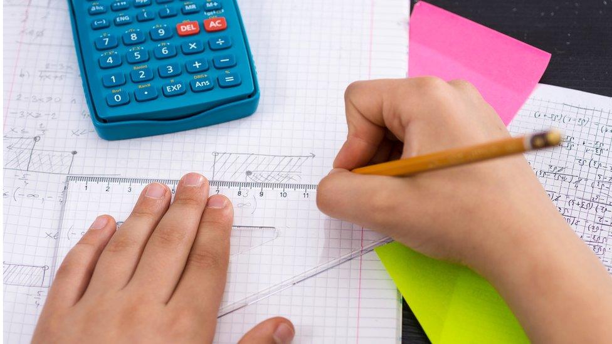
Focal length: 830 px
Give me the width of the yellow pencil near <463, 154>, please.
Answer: About 0.2 in.
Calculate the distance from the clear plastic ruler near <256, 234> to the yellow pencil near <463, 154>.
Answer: About 4.9 in.
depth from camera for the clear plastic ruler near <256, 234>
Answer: About 15.8 in.
